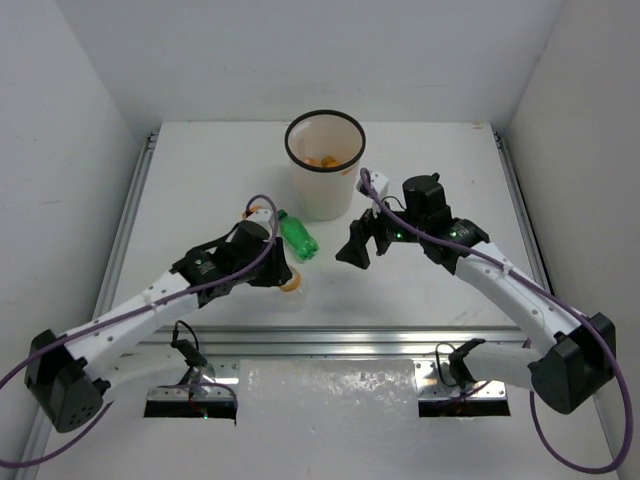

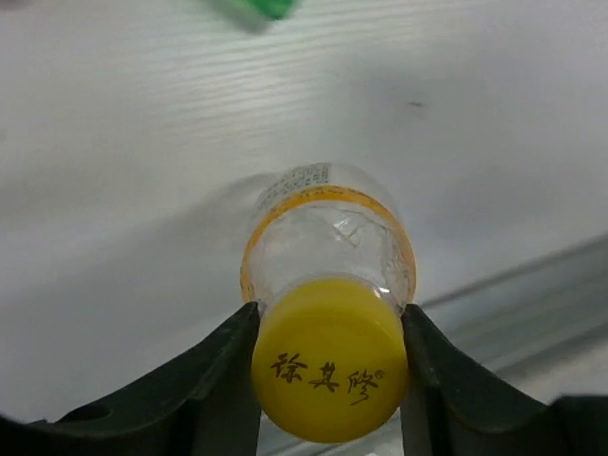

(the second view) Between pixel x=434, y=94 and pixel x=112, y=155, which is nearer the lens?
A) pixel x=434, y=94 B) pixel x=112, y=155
B) pixel x=112, y=155
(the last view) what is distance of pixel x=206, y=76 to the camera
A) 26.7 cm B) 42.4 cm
A) 26.7 cm
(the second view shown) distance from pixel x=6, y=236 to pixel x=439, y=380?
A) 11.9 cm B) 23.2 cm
B) 23.2 cm
